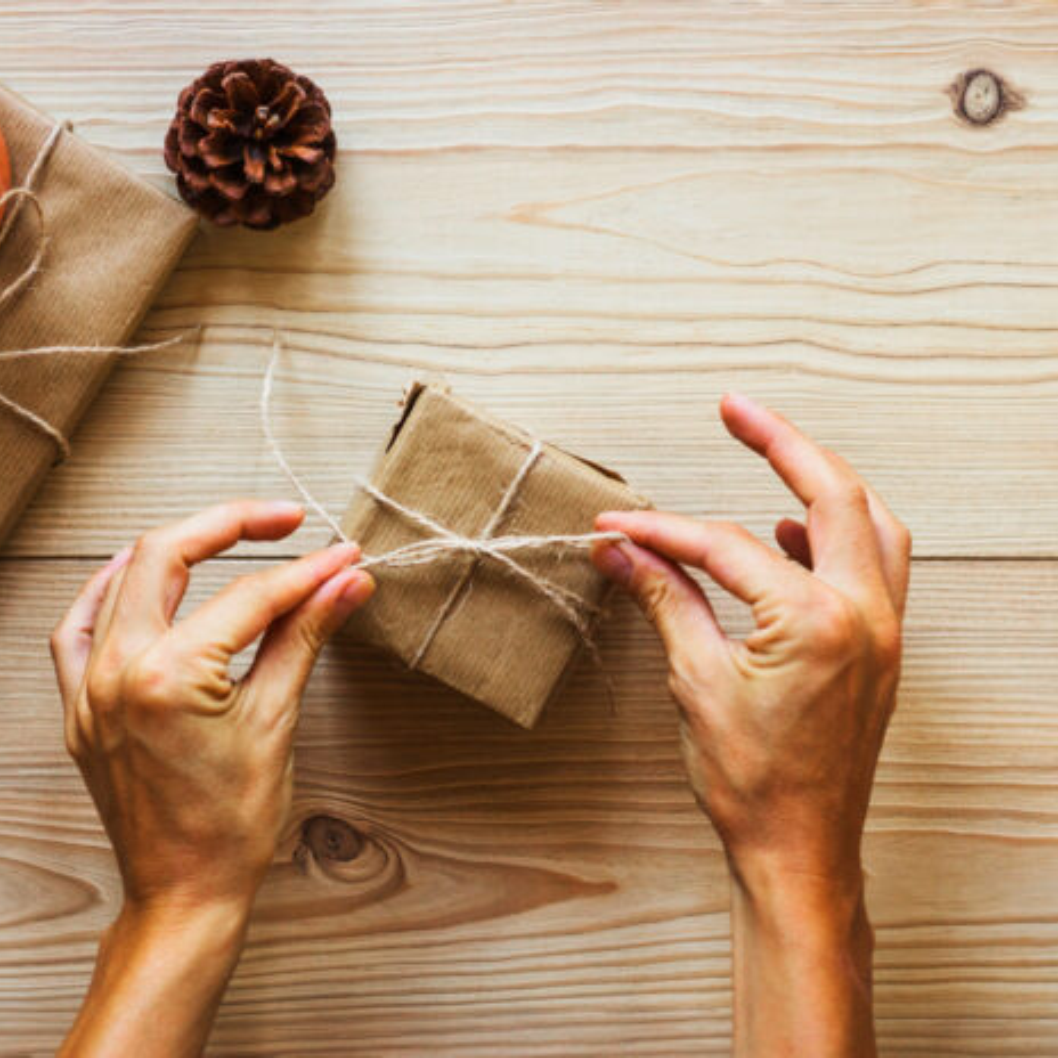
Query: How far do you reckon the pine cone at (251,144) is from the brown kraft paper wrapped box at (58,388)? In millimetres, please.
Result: 120 mm.
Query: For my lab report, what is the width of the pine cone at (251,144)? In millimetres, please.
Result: 64 mm.
